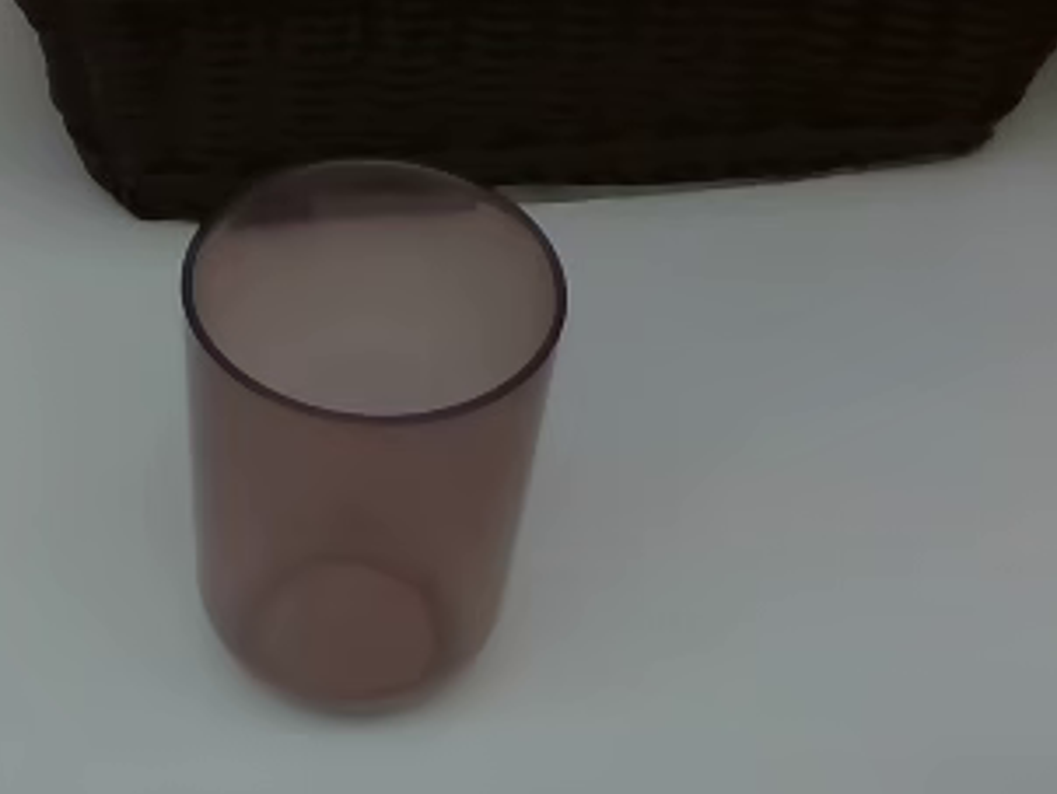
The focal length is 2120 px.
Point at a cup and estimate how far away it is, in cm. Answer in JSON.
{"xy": [372, 302], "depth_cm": 39.8}
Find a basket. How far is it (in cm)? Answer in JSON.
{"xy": [491, 12], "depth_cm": 47.4}
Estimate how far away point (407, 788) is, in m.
0.425
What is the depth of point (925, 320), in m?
0.514
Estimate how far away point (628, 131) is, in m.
0.516
